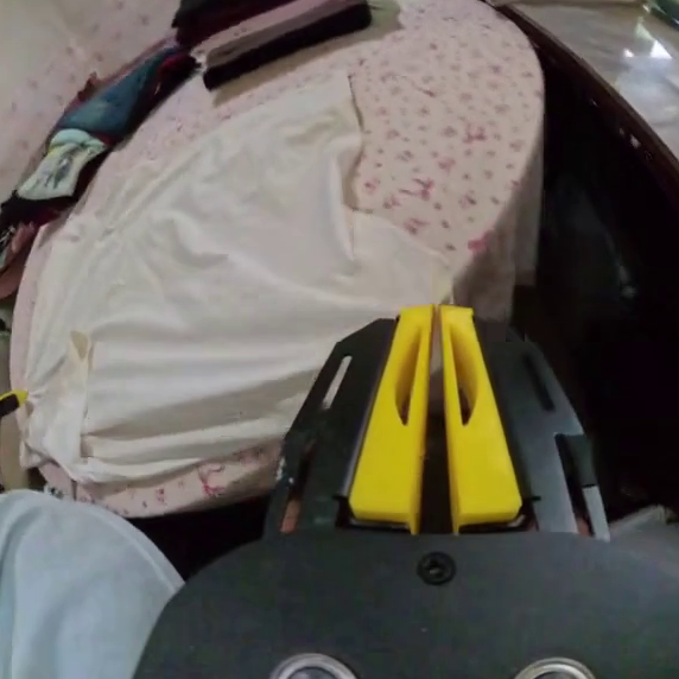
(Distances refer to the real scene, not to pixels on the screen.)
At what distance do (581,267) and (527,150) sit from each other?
1.629 feet

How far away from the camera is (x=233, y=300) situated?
0.30 metres

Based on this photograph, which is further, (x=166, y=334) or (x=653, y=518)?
(x=653, y=518)

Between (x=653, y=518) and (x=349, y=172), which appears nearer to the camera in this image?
(x=349, y=172)

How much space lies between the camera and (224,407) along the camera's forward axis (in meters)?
0.28

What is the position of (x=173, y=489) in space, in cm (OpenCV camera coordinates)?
(-15.5, 13.3, 27.5)

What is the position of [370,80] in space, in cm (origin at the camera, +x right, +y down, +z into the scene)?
(2.0, -33.9, 36.0)

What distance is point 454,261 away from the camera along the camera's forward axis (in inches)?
9.18

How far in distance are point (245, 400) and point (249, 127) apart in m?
0.37

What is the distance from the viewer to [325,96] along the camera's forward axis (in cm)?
37.7

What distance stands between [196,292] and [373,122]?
0.26 metres

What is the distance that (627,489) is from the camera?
53.8 cm

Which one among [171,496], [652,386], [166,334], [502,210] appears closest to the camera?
[502,210]

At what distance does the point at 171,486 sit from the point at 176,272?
0.709 ft

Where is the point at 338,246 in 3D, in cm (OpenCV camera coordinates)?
(-0.3, -7.9, 27.9)

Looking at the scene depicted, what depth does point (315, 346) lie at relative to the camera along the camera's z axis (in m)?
0.26

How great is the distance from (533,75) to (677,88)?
0.18m

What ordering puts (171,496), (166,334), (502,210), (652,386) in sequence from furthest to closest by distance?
(652,386) → (166,334) → (171,496) → (502,210)

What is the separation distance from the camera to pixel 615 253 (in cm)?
48.1

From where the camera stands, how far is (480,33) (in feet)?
1.09

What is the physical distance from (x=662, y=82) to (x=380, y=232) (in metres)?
0.38

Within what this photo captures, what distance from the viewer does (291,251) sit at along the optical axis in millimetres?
297

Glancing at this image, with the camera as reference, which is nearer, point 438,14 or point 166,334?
point 166,334
